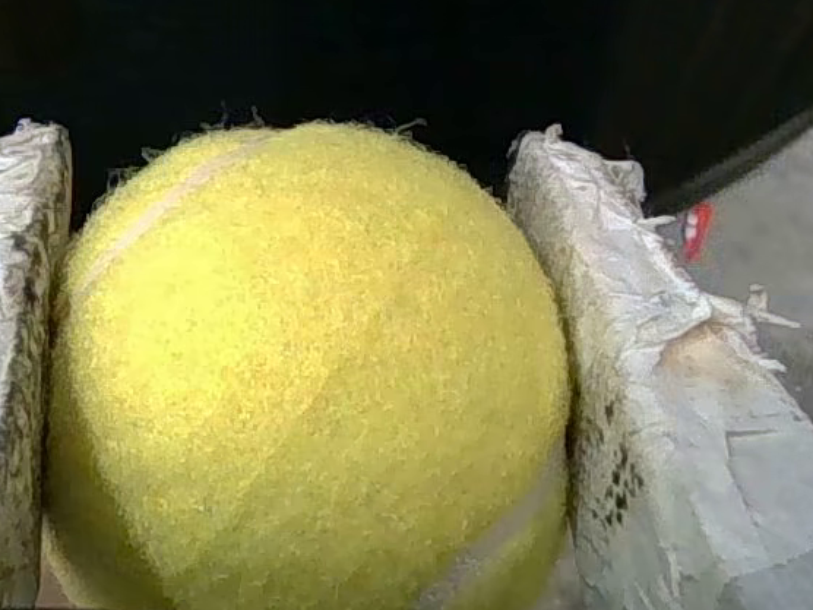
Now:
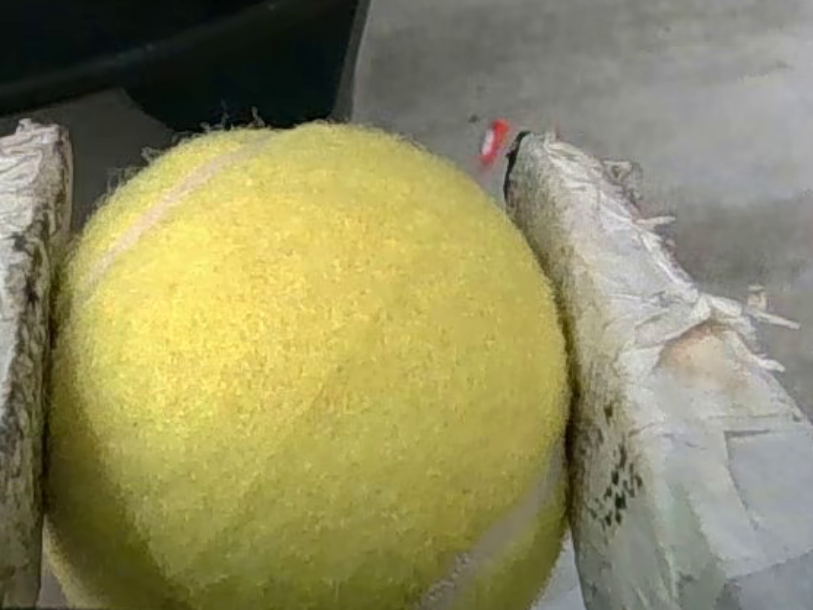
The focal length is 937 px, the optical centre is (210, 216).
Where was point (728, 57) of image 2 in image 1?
out of view
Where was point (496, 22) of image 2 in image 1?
hidden
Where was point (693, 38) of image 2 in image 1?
out of view
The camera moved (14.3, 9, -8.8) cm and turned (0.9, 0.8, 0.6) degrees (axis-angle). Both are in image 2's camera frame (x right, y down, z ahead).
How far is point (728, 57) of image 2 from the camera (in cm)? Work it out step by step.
Same point in image 1: out of view, so can't triangulate
Depth by eye ≈ 95.6 cm
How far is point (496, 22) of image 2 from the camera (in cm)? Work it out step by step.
Same point in image 1: hidden, so can't triangulate
Depth by eye ≈ 101.3 cm
